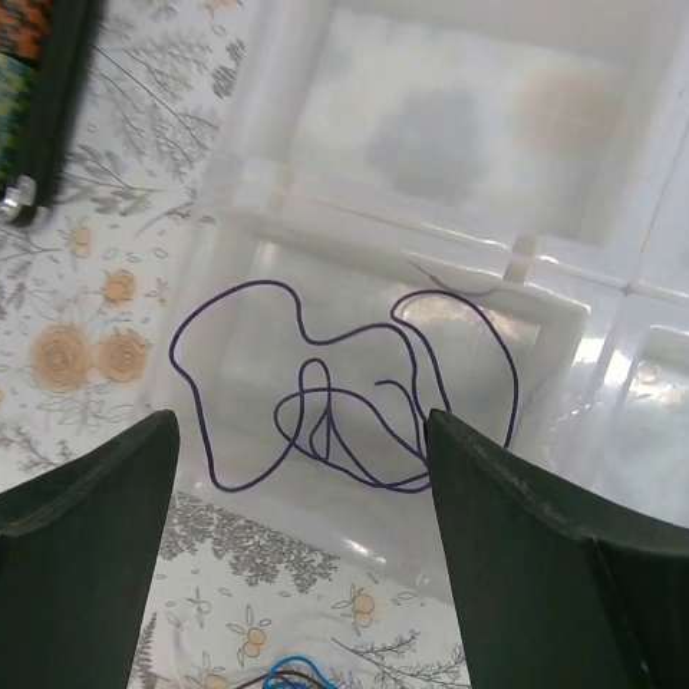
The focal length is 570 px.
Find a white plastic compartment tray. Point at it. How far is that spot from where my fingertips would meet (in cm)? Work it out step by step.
Where the fingertips would meet: at (301, 423), depth ≈ 14.9 cm
White plastic compartment tray: at (517, 125), depth ≈ 26.1 cm
Ahead = object depth − fingertip depth = 26.1 − 14.9 = 11.2 cm
Right of the fingertips ≈ 10.0 cm
Down from the fingertips ≈ -12.4 cm
Straight-line distance = √(ahead² + right² + down²) = √(11.2² + 10.0² + (-12.4)²) = 19.5 cm
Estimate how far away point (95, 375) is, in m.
0.32
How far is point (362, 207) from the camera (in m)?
0.20
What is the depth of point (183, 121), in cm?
30.5
